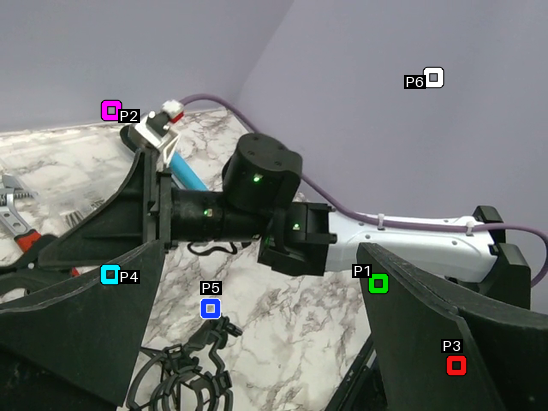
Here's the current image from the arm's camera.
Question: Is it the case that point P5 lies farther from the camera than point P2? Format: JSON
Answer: {"answer": false}

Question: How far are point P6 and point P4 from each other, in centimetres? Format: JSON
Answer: {"answer_cm": 78.1}

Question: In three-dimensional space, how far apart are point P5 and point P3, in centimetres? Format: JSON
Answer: {"answer_cm": 54.9}

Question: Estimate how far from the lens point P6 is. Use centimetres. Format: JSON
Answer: {"answer_cm": 71.0}

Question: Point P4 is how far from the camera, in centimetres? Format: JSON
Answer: {"answer_cm": 10.2}

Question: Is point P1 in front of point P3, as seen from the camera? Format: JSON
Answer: {"answer": false}

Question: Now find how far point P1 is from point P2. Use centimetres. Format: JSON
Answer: {"answer_cm": 73.9}

